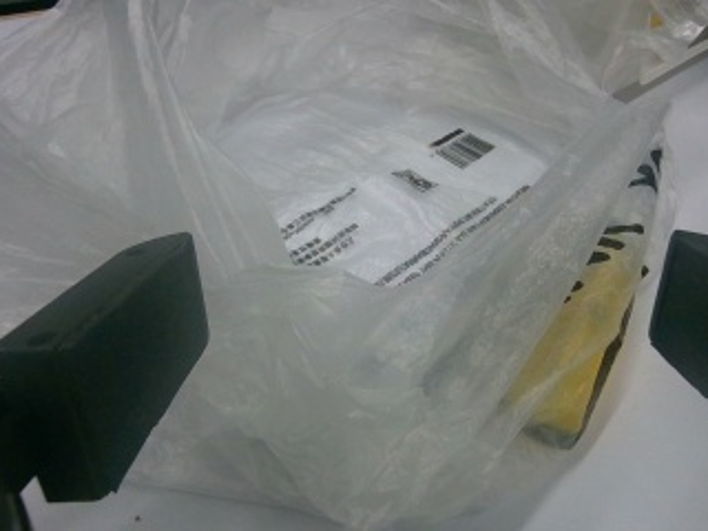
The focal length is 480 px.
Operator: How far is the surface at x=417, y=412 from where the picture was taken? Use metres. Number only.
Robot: 0.111
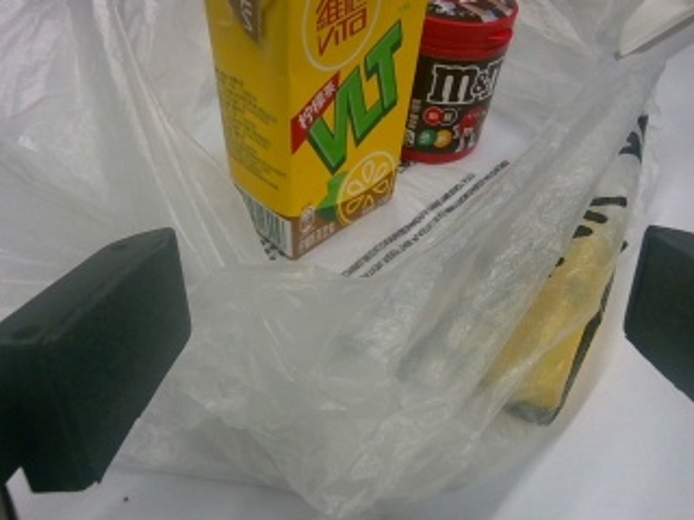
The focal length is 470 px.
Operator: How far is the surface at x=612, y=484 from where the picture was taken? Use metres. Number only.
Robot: 0.145
